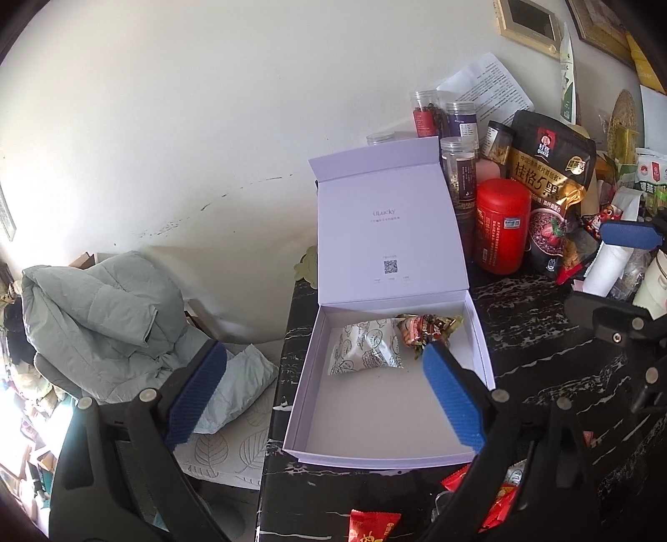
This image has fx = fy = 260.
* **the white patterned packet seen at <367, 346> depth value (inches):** 12.4
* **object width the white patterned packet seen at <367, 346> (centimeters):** 6.4
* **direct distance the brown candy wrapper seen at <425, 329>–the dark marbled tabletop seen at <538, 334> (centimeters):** 19.3
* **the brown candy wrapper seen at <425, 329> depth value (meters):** 0.298
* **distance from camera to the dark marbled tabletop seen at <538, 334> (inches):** 10.8
